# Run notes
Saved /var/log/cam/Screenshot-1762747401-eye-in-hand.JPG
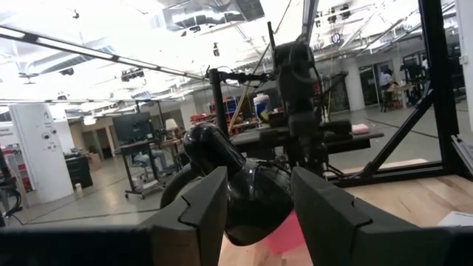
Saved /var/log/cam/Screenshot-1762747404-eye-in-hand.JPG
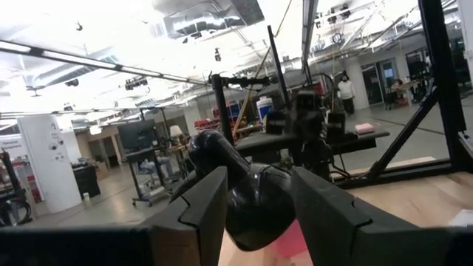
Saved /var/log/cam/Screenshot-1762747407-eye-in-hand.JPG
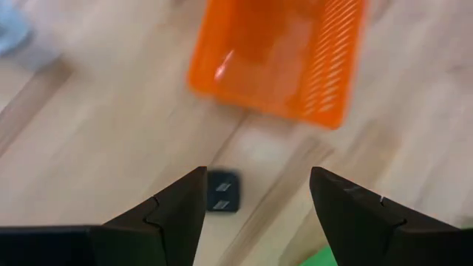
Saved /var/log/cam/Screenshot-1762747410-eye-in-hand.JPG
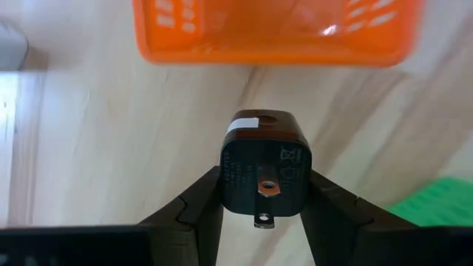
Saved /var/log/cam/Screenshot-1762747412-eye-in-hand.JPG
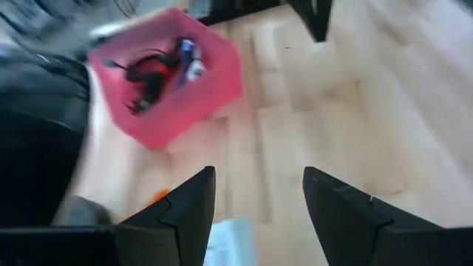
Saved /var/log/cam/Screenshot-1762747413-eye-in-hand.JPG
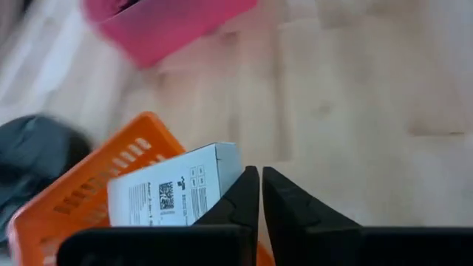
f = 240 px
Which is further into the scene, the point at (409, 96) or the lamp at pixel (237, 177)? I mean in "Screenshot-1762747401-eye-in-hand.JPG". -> The point at (409, 96).
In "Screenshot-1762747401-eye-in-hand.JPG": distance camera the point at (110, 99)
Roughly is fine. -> 527 cm.
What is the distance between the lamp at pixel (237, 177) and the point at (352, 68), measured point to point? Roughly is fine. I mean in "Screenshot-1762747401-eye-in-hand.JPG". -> 548 cm.
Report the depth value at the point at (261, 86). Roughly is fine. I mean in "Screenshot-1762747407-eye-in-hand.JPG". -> 24 cm.
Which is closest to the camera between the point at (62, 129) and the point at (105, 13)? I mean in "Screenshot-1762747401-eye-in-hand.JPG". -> The point at (105, 13).
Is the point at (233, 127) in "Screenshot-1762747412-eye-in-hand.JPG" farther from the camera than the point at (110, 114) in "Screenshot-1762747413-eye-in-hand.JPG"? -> Yes.
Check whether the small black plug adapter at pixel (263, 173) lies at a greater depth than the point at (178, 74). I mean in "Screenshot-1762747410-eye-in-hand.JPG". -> No.
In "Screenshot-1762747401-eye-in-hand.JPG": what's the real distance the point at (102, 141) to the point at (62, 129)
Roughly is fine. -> 78 cm.
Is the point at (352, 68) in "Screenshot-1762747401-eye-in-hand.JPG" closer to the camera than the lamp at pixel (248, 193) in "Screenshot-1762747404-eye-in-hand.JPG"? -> No.
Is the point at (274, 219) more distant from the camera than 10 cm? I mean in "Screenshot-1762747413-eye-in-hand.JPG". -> No.
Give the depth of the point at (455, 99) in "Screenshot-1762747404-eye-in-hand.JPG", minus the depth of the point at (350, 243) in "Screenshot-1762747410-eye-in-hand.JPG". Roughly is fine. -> 54 cm.
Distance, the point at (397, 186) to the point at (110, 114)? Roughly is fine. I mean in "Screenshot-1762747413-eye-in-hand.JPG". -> 31 cm.
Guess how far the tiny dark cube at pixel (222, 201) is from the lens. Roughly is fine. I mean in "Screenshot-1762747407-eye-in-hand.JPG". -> 20 cm.
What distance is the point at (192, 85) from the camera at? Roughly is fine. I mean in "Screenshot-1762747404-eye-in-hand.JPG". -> 548 cm.
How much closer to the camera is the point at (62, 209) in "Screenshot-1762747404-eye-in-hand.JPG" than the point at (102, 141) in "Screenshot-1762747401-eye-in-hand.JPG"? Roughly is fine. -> 97 cm.
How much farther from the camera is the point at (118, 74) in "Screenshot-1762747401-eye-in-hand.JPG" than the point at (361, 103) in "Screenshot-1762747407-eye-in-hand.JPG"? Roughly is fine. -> 491 cm.
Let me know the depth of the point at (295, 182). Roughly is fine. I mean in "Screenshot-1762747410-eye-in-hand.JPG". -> 9 cm.
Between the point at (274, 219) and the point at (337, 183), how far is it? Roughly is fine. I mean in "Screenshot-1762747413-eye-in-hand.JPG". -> 14 cm.
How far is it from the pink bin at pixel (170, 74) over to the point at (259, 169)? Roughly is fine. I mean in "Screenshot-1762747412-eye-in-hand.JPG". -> 25 cm.
